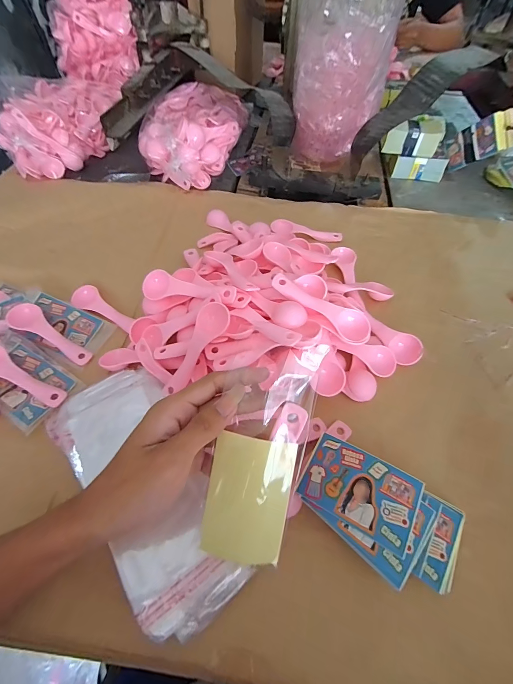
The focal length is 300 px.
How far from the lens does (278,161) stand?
55.5cm

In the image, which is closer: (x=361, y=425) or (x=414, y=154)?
(x=361, y=425)

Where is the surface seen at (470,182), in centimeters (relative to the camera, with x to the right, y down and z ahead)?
(42.7, -31.9, 59.4)

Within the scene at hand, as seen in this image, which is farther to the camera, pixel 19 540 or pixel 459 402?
pixel 459 402

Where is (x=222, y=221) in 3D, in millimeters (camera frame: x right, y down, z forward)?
(-55, -194, 477)

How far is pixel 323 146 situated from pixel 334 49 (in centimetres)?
14.1

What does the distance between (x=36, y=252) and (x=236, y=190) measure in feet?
1.12

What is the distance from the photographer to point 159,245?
0.47 metres

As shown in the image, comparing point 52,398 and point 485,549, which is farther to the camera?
point 52,398

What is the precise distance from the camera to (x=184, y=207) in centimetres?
51.4

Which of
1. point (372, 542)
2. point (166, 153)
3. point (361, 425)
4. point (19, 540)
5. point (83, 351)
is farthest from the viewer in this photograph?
point (166, 153)

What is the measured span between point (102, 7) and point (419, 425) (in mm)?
997

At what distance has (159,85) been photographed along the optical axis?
59.4 cm

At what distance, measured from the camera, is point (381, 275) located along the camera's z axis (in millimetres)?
431

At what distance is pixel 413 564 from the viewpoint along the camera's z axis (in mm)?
227

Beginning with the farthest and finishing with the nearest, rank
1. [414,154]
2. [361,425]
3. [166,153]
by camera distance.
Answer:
[414,154] > [166,153] > [361,425]

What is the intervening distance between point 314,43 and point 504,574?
63.2 cm

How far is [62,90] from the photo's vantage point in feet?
1.89

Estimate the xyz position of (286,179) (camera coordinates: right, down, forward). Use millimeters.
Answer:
(55, -293, 538)

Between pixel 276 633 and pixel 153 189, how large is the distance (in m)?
0.61

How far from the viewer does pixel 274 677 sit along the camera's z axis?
0.21m

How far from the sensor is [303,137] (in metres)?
0.54

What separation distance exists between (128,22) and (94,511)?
37.34 inches
